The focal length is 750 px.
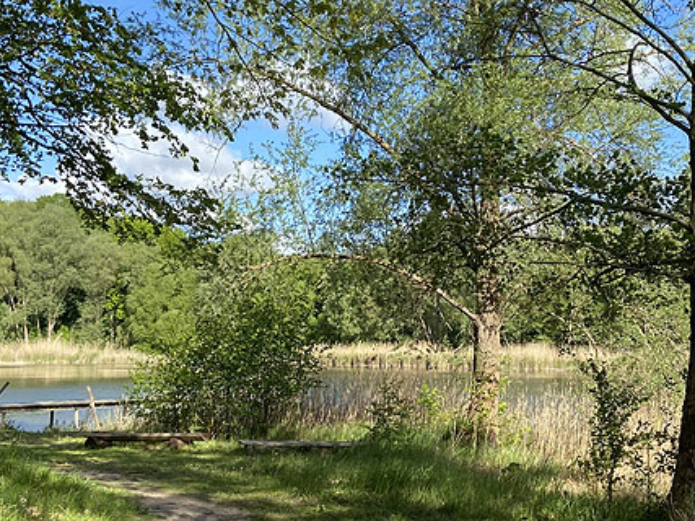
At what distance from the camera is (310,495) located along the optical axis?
8.34m

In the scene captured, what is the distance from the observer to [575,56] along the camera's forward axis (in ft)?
29.1

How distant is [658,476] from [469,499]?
8.47 ft

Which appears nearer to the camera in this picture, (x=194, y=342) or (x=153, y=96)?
(x=153, y=96)

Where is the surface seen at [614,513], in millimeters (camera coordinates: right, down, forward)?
(2575, 2439, 6994)

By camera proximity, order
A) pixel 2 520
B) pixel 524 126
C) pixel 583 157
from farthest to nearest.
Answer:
pixel 583 157
pixel 524 126
pixel 2 520

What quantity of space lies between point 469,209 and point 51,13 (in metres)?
3.98

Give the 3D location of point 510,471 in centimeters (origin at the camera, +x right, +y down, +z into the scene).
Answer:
(198, 256, 891)

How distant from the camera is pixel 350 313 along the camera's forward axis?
12.7 metres

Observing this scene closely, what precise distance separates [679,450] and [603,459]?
3.14ft

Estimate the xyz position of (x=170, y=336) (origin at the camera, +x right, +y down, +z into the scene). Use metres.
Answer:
(-3.48, 1.50, 15.17)

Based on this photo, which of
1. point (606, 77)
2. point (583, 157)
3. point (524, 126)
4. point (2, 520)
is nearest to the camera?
point (2, 520)

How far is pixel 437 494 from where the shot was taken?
790 centimetres

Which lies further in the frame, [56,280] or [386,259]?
[56,280]

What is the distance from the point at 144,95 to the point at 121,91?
0.19 metres

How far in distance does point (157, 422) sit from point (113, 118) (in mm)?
9297

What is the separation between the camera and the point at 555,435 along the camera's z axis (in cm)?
1080

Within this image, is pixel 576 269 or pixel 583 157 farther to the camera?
pixel 583 157

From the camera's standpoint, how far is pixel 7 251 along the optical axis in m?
57.0

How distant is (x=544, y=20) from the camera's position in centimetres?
934

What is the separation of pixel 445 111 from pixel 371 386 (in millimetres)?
8141

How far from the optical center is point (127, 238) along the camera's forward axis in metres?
8.20

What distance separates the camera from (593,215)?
633cm
